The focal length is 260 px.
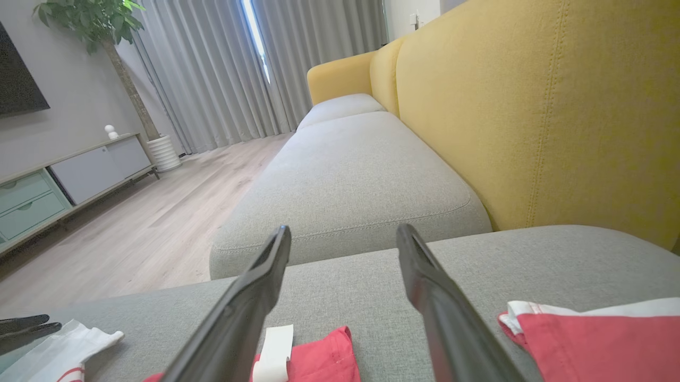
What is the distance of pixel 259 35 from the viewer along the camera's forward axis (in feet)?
9.78

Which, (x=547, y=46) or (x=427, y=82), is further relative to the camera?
(x=427, y=82)

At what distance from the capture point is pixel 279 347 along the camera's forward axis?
220 mm

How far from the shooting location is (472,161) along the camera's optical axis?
1.751 ft

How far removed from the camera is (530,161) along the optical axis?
1.262ft

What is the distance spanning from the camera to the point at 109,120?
256.0 centimetres

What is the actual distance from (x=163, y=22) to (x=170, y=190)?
2228 mm

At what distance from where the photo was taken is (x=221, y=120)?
11.249ft

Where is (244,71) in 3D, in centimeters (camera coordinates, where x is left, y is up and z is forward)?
(116.8, 171.9, 315.5)

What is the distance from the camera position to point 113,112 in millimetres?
2621

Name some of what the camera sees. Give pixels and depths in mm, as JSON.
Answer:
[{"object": "white tag", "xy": [273, 350], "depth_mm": 218}]

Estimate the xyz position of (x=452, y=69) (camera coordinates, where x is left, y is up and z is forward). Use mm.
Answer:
(-251, 318, 576)

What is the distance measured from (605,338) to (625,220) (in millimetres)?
379

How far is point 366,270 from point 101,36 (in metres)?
3.53

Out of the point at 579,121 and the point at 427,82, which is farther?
the point at 427,82

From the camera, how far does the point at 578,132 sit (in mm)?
336

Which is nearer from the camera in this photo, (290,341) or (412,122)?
(290,341)

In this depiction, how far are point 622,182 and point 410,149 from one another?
42.5 cm
